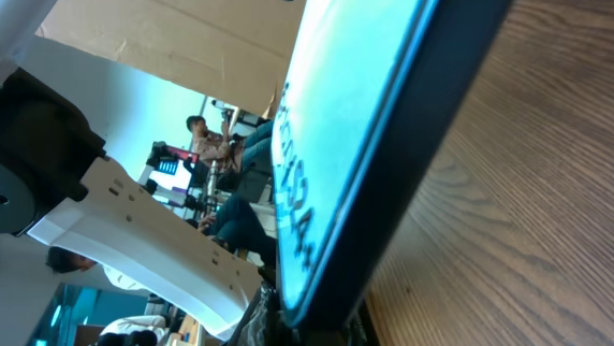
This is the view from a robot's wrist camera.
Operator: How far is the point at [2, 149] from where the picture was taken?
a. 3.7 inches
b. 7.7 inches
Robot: b.
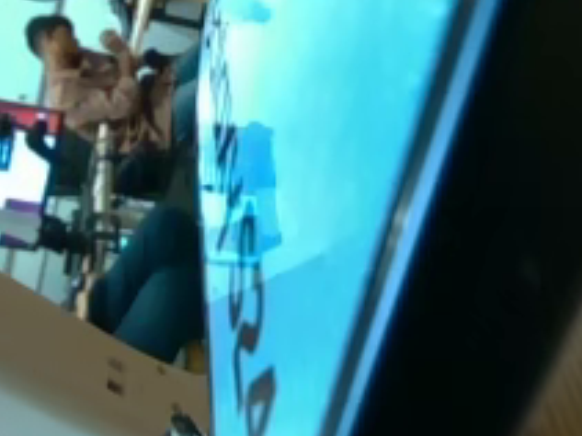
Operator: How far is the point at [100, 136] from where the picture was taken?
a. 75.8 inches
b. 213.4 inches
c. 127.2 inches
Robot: c.
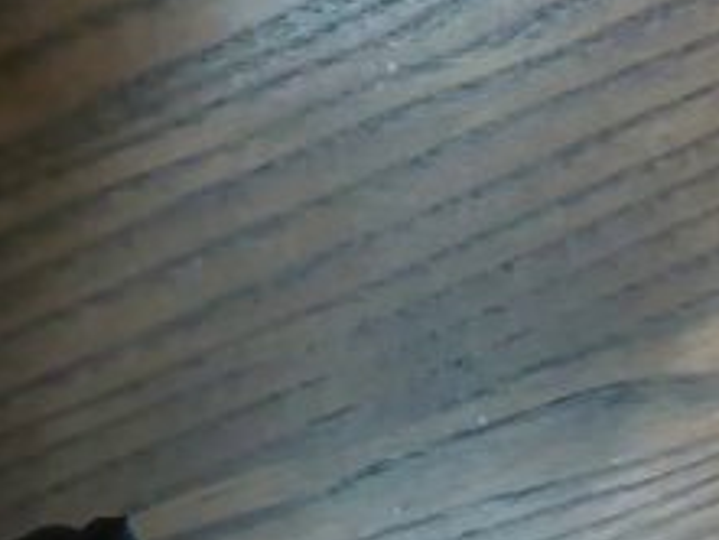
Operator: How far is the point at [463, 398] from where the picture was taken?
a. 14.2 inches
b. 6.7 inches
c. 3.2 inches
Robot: b.
